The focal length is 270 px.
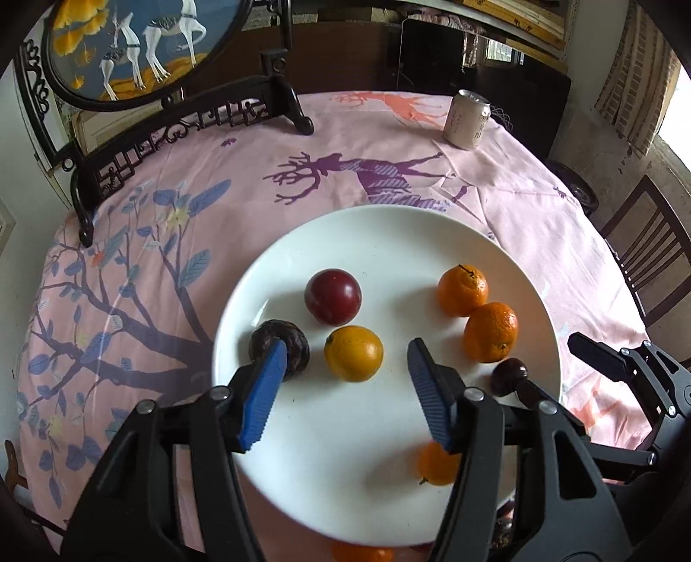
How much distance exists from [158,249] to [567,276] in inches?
18.16

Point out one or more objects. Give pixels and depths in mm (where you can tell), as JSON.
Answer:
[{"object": "dark wrinkled fruit", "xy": [296, 346], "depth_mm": 161}, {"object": "pale drink can", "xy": [467, 119], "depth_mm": 320}, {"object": "white plate", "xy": [389, 234], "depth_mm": 225}, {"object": "yellow-orange fruit", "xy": [353, 353], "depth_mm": 148}, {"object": "red plum", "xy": [333, 296], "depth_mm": 170}, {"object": "painted oval screen", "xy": [143, 43]}]

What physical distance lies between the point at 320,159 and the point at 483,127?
0.858ft

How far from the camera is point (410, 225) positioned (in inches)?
8.81

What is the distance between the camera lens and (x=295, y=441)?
14.5 centimetres

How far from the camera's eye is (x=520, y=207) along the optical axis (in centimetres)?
28.6

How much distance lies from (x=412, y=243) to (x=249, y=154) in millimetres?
253

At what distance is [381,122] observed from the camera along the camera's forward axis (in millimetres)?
387

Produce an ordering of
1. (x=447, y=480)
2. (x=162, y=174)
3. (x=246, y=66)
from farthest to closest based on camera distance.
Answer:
(x=246, y=66) > (x=162, y=174) > (x=447, y=480)

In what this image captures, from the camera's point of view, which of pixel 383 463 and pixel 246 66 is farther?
pixel 246 66

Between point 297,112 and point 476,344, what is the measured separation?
0.384m

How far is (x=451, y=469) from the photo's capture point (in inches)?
4.43

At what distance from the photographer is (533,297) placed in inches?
7.23

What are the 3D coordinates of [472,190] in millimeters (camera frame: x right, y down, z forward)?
(154, -101, 285)

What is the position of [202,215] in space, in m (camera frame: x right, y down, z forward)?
(-0.154, -0.062, 0.252)

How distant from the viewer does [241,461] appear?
0.373 feet

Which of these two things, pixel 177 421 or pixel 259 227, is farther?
pixel 259 227

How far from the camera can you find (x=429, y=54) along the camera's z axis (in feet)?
5.464
